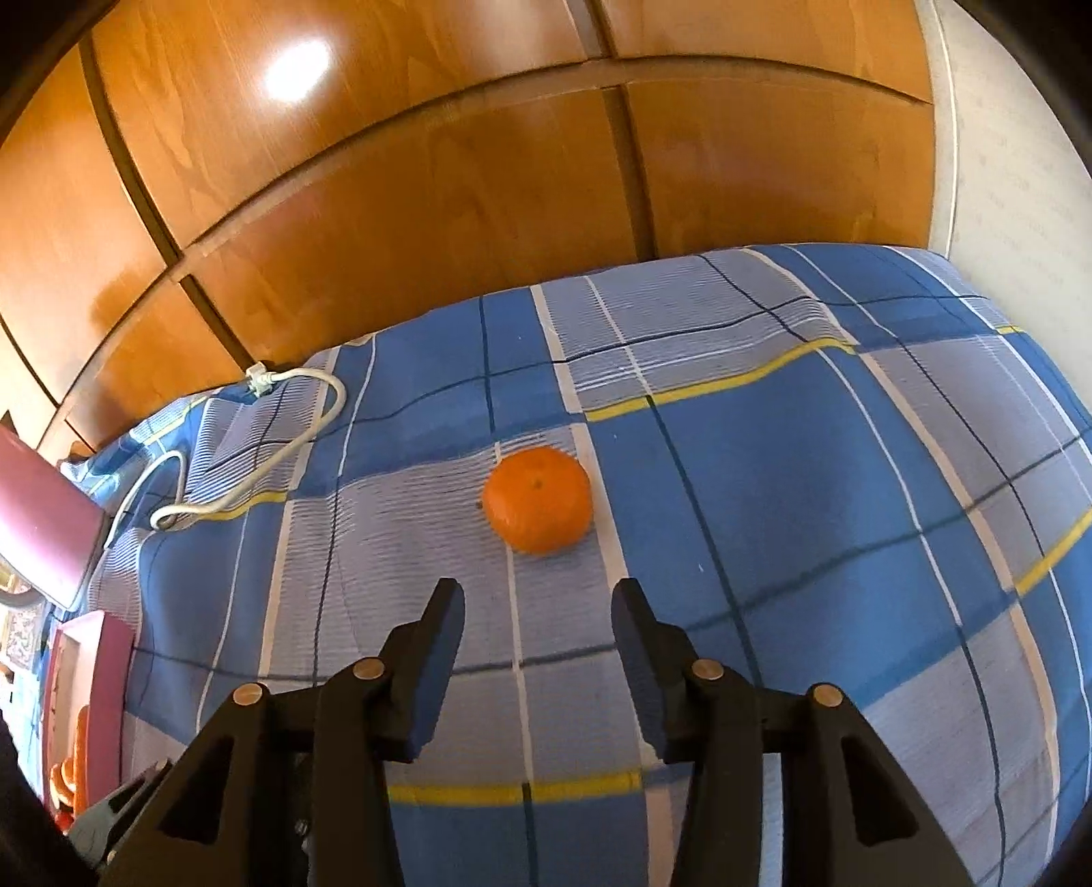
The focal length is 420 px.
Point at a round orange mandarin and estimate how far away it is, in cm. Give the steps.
Location: (538, 500)
Edges: (485, 515), (591, 486)
Size in pixels = sqrt((591 - 485)^2 + (515 - 486)^2) = 110 px
Real size ≈ 4.0 cm
Distance = focal length * real size / size in pixels = 420 * 4.0 / 110 = 15.3 cm
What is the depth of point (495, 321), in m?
0.268
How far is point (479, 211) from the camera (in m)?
0.270
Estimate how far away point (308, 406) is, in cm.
26.9
